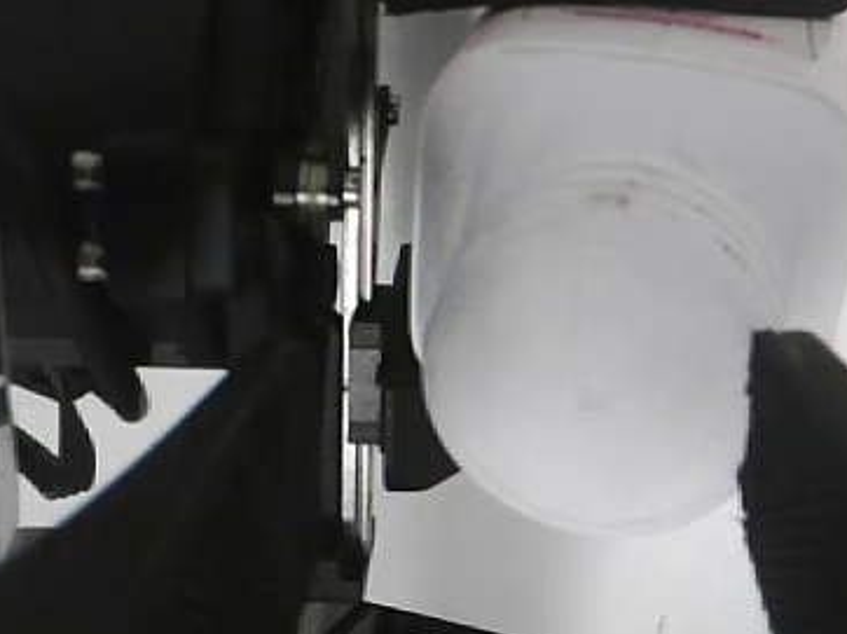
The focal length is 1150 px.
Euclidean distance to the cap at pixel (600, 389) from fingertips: 0.8 cm
